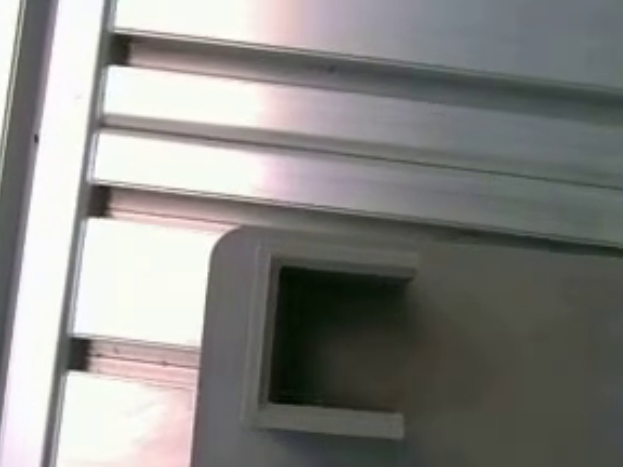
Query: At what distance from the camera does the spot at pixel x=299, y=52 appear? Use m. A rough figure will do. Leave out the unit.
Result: 0.23
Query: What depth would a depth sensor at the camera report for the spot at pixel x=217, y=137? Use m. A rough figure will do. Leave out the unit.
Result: 0.23
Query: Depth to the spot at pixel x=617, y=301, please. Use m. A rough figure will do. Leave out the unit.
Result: 0.21
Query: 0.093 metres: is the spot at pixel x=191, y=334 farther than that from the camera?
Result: Yes.
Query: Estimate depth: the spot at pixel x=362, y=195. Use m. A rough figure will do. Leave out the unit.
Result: 0.22
